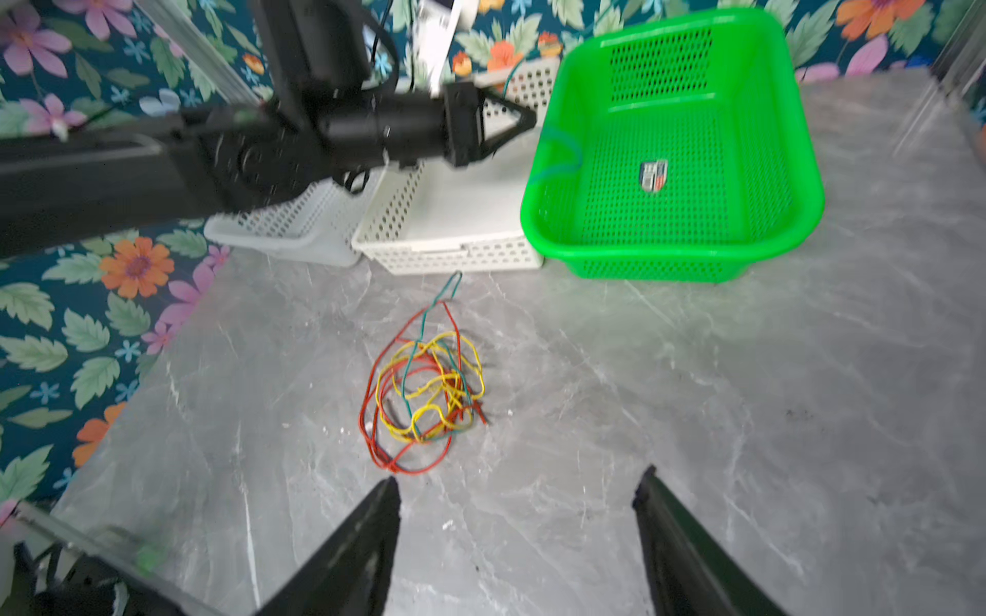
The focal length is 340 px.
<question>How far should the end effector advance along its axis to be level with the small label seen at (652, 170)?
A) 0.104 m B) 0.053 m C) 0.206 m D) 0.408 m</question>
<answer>D) 0.408 m</answer>
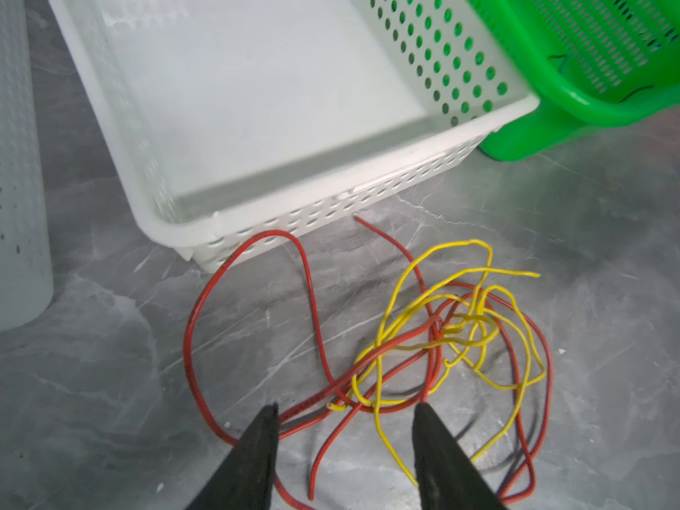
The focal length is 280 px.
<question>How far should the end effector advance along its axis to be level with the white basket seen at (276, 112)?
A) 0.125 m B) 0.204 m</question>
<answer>B) 0.204 m</answer>
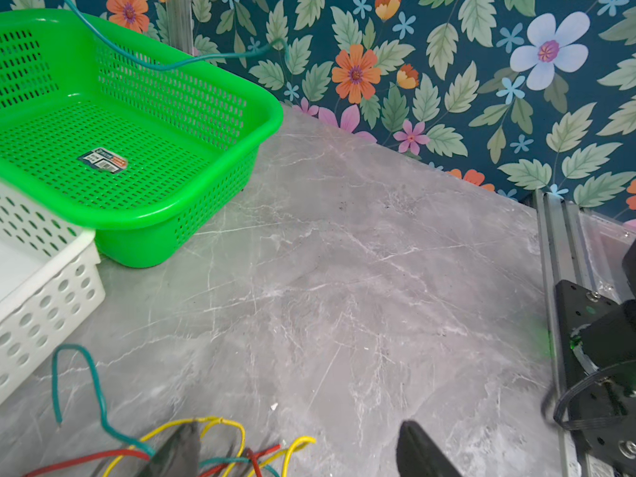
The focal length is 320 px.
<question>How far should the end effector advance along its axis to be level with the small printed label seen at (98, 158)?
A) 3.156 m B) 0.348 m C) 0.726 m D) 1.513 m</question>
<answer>B) 0.348 m</answer>
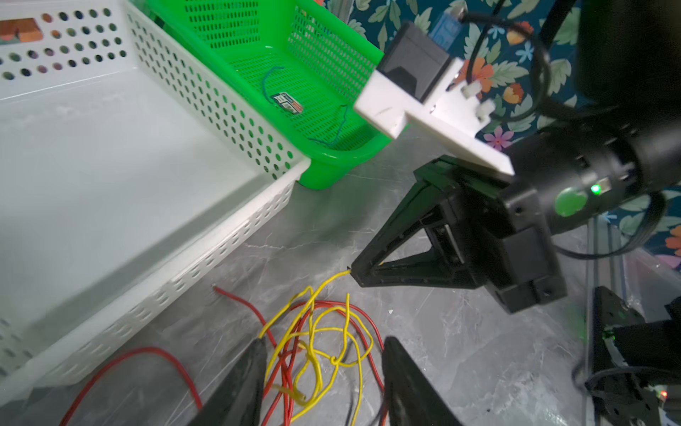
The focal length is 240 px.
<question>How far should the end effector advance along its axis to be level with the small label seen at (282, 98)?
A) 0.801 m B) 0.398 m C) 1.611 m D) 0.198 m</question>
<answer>B) 0.398 m</answer>
